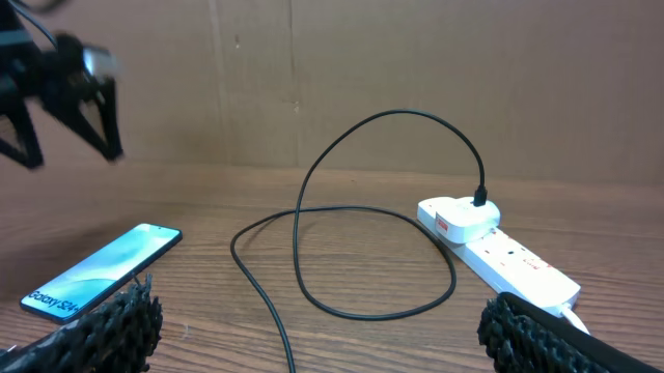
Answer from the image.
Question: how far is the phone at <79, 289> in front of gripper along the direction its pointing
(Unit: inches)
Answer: 7.8 in

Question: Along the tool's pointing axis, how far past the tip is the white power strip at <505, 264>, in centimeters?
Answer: 20.5 cm

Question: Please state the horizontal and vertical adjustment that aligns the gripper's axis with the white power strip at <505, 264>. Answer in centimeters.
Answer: 17.8 cm to the right, then 14.3 cm down

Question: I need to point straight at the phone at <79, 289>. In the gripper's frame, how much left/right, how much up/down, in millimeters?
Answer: 262 mm to the left, then 173 mm down

